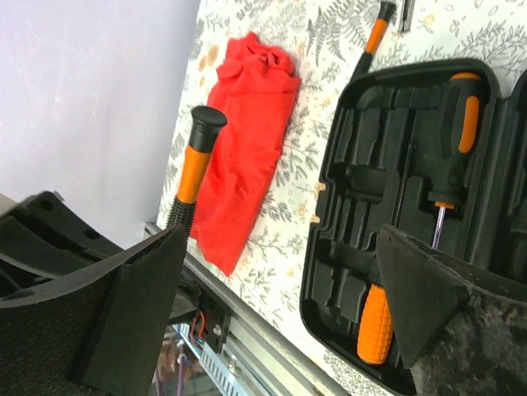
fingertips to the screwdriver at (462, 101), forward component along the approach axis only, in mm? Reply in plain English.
Only counting the approach direction, the screwdriver at (462, 101) is forward of the fingertip plane by 121 millimetres.
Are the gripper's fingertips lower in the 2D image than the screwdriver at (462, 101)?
Yes.
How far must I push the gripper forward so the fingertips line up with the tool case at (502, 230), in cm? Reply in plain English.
Along the tool axis, the tool case at (502, 230) sits beyond the tool tip by 3.8 centimetres.
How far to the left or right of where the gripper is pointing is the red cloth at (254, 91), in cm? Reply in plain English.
For the fingers to line up with the red cloth at (254, 91), the hand should shift 3.4 centimetres left.
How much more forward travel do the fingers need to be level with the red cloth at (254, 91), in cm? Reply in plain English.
Only counting the approach direction, the red cloth at (254, 91) is forward of the fingertip plane by 28.8 centimetres.
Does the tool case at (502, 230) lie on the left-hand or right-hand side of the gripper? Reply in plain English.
With respect to the fingers, the tool case at (502, 230) is located on the right.
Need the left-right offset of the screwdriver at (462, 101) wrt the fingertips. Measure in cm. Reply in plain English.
The left/right displacement of the screwdriver at (462, 101) relative to the tool tip is 12.8 centimetres right.
